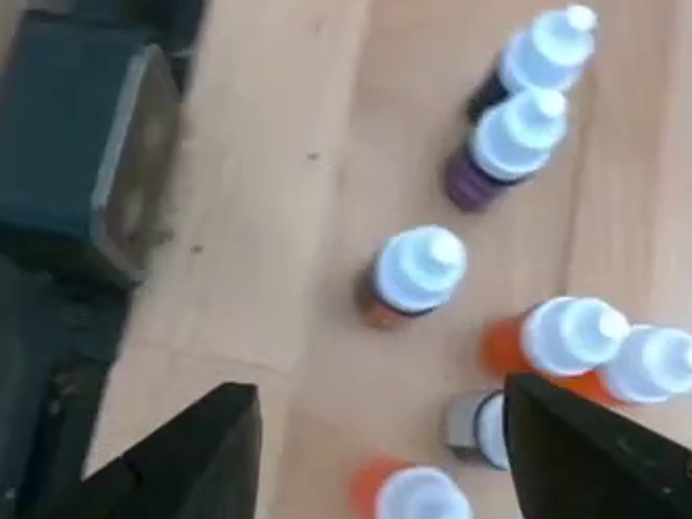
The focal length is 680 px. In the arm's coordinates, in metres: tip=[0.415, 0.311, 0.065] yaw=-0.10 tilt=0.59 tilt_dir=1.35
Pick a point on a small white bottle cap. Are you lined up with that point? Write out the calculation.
Small white bottle cap: at (425, 511)
Where the gripper would land: (339, 412)
Offset right in the picture ≈ 0.012 m
Offset up in the picture ≈ -0.020 m
Picture right, in the arm's axes = (cos(yaw), sin(yaw)) = (cos(-0.10), sin(-0.10)) = (0.995, -0.100)
Picture up, in the arm's axes = (-sin(yaw), cos(yaw)) = (0.100, 0.995)
Move = offset right · picture right + offset up · picture up = 0.012 · (0.995, -0.100) + (-0.020) · (0.100, 0.995) = (0.010, -0.021) m
Target = tip + move = (0.415, 0.311) + (0.010, -0.021) = (0.425, 0.290) m
Length of the move = √(0.010² + (-0.021)²) = 0.023 m
Lined up (within 0.02 m)? 0.023 ≥ 0.02, so no
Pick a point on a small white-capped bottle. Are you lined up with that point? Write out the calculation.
Small white-capped bottle: at (414, 275)
Where the gripper would land: (339, 412)
Offset right in the picture ≈ 0.011 m
Offset up in the picture ≈ 0.027 m
Picture right, in the arm's axes = (cos(yaw), sin(yaw)) = (cos(-0.10), sin(-0.10)) = (0.995, -0.100)
Picture up, in the arm's axes = (-sin(yaw), cos(yaw)) = (0.100, 0.995)
Move = offset right · picture right + offset up · picture up = 0.011 · (0.995, -0.100) + 0.027 · (0.100, 0.995) = (0.014, 0.026) m
Target = tip + move = (0.415, 0.311) + (0.014, 0.026) = (0.429, 0.337) m
Length of the move = √(0.014² + 0.026²) = 0.030 m
Lined up (within 0.02 m)? 0.030 ≥ 0.02, so no
